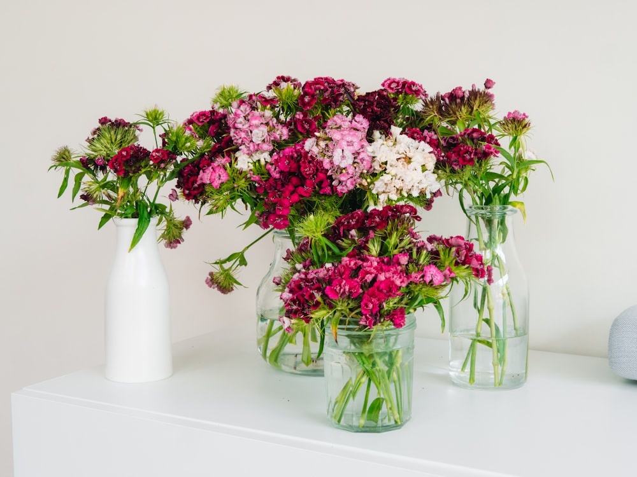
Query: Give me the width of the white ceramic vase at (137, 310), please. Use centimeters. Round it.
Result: 8 cm
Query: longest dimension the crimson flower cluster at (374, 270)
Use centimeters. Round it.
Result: 20 cm
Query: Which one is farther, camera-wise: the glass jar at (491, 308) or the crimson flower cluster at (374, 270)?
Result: The glass jar
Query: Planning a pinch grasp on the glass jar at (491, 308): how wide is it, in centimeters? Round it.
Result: 9 cm
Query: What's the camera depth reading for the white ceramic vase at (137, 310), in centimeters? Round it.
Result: 119 cm
